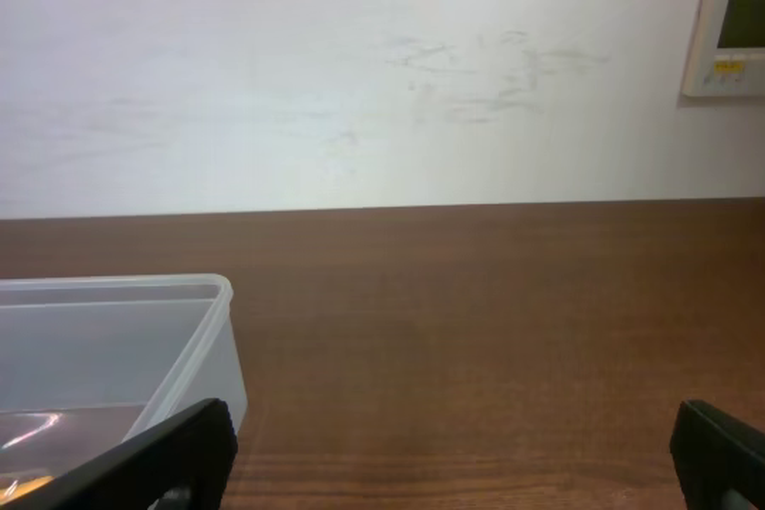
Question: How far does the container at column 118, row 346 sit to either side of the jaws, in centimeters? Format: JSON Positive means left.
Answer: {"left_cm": 21.5}

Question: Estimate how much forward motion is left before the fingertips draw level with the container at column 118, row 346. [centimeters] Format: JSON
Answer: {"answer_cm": 17.0}

